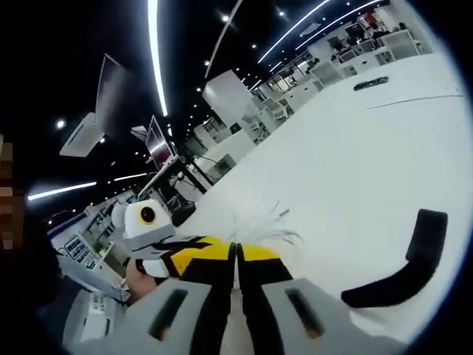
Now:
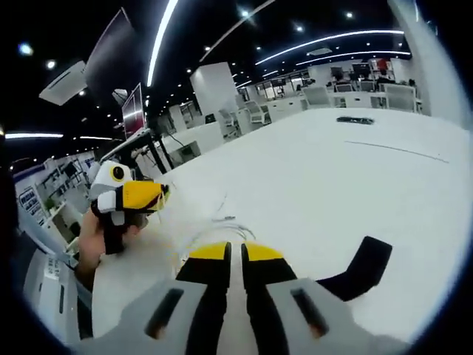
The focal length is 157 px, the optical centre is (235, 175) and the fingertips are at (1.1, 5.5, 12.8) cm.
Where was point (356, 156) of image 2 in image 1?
[384, 120]
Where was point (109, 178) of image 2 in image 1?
[139, 223]
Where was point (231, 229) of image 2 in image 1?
[277, 236]
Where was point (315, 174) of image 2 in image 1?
[351, 154]
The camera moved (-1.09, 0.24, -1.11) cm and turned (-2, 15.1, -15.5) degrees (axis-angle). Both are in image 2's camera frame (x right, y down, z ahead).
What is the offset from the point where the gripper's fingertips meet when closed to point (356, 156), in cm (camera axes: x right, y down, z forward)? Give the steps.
Match in image 1: (384, 120)
Lens distortion: too large to triangulate
Depth ≈ 22.8 cm
Right of the camera ≈ 22.7 cm
Down from the camera ≈ -3.7 cm
From the fingertips = (right, down, depth) - fingertips = (22.7, -3.7, 22.8) - (1.1, 5.5, 12.8) = (21.6, -9.2, 10.0) cm
Between the fingers? no
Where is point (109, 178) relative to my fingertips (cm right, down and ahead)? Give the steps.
Match in image 1: (139, 223)
Lens distortion: too large to triangulate
Depth ≈ 18.2 cm
Right of the camera ≈ -19.3 cm
Down from the camera ≈ 0.4 cm
From the fingertips = (right, down, depth) - fingertips = (-19.3, 0.4, 18.2) - (1.1, 5.5, 12.8) = (-20.4, -5.1, 5.4) cm
Between the fingers? no
